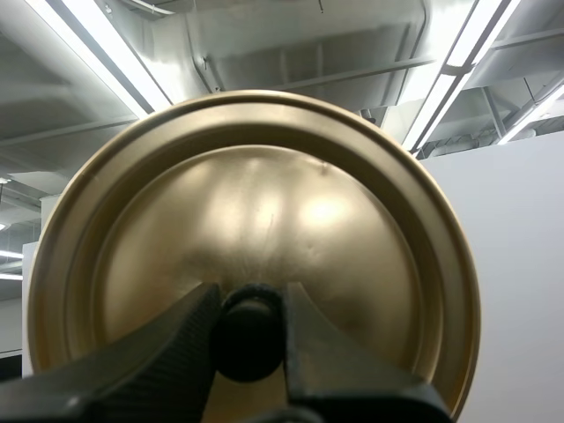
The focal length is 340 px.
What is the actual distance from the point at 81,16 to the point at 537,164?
125.5 centimetres

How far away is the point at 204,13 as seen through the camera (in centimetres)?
182.8

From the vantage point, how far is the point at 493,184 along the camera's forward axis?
0.57 meters

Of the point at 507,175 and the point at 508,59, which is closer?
the point at 507,175

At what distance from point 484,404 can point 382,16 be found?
6.781 ft

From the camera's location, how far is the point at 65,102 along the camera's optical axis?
2.34 m

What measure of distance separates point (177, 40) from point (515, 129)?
314.8 centimetres

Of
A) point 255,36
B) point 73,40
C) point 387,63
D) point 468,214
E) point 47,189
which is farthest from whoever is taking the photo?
point 47,189

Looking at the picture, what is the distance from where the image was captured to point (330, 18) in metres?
1.93

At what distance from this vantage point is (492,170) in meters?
0.59

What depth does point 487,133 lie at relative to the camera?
152.70 inches

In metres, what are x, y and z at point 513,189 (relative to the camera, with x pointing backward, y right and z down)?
(-0.567, 0.376, -0.036)

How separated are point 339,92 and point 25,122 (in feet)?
7.57

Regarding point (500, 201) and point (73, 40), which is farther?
point (73, 40)

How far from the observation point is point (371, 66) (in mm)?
2343

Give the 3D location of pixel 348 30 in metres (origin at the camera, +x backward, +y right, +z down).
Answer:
(-2.032, 0.359, -1.078)

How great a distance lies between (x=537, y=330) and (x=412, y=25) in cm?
207.7

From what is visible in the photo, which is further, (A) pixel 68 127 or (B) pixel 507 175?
(A) pixel 68 127

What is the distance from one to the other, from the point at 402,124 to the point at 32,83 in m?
2.99

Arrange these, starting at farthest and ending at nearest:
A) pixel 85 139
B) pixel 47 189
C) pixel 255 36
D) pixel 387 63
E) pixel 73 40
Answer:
1. pixel 47 189
2. pixel 85 139
3. pixel 387 63
4. pixel 255 36
5. pixel 73 40

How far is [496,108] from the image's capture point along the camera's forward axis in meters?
3.37

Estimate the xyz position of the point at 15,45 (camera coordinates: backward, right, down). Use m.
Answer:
(-1.866, -1.496, -0.908)

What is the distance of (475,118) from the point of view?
11.218 feet
